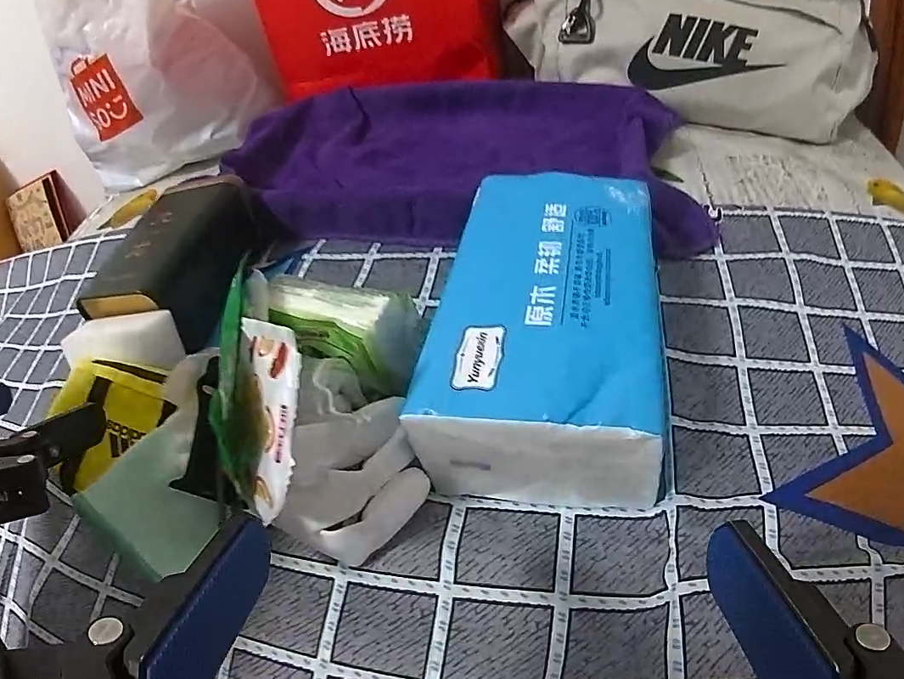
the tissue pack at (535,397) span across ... 8.4cm
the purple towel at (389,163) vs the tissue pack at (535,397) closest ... the tissue pack
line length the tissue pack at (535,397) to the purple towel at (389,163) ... 30.8cm
